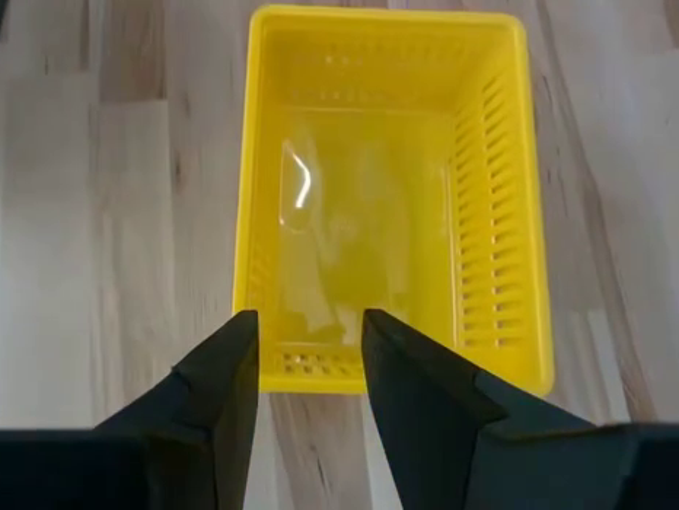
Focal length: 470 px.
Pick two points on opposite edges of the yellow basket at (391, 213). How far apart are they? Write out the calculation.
Physical size ≈ 11.4 cm
Edge pixels: (241, 199), (539, 201)
Size in pixels = √((539 − 241)² + (201 − 199)²) = 298 px
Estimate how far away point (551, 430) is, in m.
0.06
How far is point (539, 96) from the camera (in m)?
0.27
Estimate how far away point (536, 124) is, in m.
0.26
